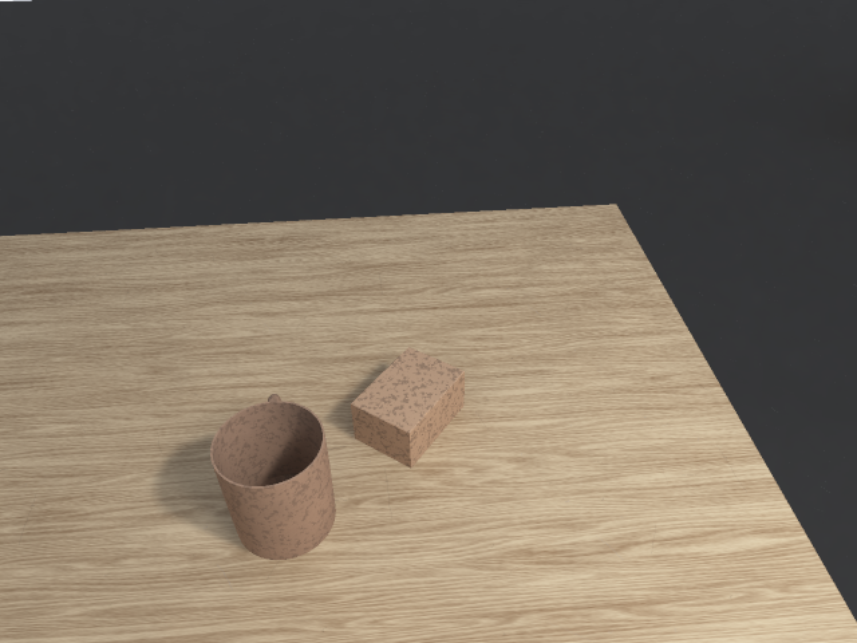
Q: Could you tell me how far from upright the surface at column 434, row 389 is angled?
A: 90°
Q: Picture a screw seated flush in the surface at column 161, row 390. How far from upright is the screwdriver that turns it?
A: 0°
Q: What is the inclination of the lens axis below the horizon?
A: 39°
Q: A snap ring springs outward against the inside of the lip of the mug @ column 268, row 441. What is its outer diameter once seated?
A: 9 cm
